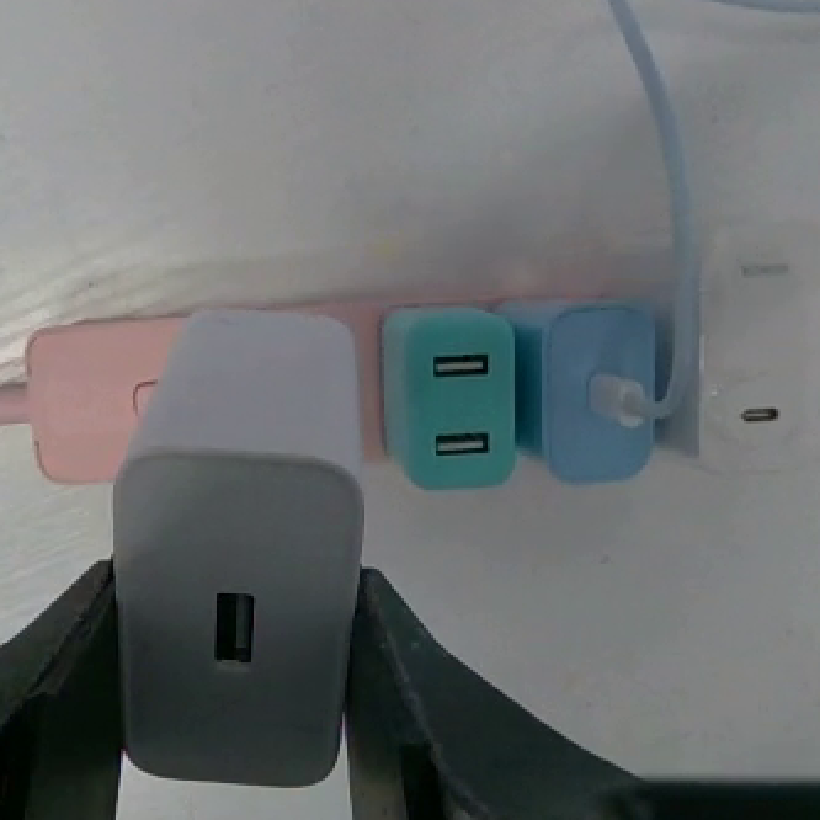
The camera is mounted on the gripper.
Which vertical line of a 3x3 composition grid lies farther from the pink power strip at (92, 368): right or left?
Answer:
right
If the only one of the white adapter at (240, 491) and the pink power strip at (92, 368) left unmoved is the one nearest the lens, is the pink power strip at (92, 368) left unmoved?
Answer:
no
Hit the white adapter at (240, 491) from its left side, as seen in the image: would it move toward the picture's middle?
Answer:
yes
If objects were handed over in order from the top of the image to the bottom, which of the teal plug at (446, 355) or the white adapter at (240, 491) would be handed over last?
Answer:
the white adapter
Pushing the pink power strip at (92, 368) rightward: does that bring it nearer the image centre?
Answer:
yes
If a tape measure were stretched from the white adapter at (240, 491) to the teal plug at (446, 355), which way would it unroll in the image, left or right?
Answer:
right
